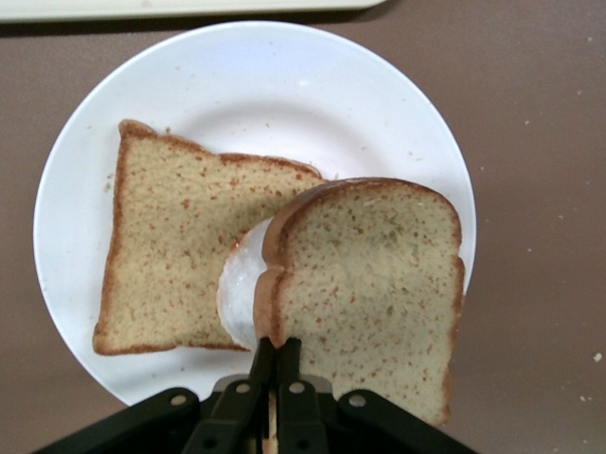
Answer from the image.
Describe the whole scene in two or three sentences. A round white plate holding bread sits on a brown surface scattered with a few crumbs. One slice lies flat on the plate, while a black gripper at the bottom of the view is at the edge of another slice, with something white and rounded partly visible between the two. The edge of a pale, cream-colored object shows at the top of the photo.
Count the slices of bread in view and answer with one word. Two
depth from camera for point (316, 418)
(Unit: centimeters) 9.9
